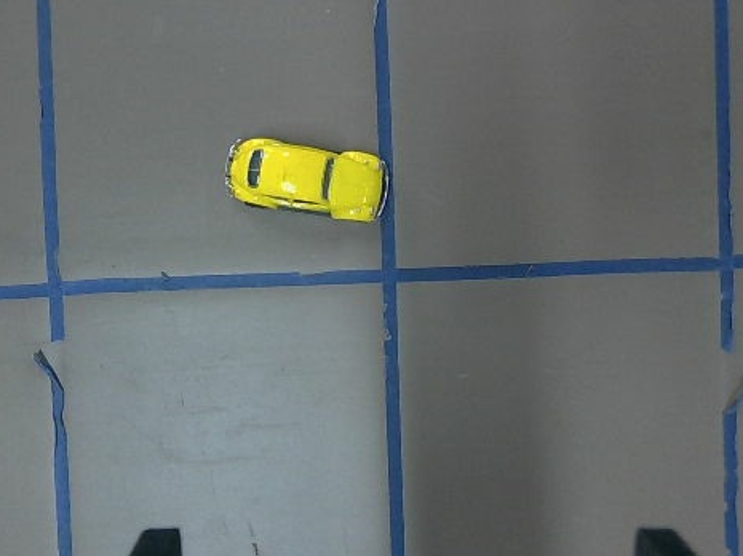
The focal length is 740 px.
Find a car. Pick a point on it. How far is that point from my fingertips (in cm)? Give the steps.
Where the fingertips would meet: pixel (401, 545), depth ≈ 16.0 cm
Car: pixel (270, 173), depth ≈ 49.9 cm
Forward = object depth - fingertip depth = 49.9 - 16.0 = 33.9 cm
Right of the fingertips ≈ -6.3 cm
Down from the fingertips ≈ -12.8 cm
Straight-line distance = √(forward² + right² + down²) = √(33.9² + (-6.3)² + (-12.8)²) = 36.8 cm
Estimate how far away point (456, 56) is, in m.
0.527
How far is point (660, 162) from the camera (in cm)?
52.7
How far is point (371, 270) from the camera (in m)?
0.532
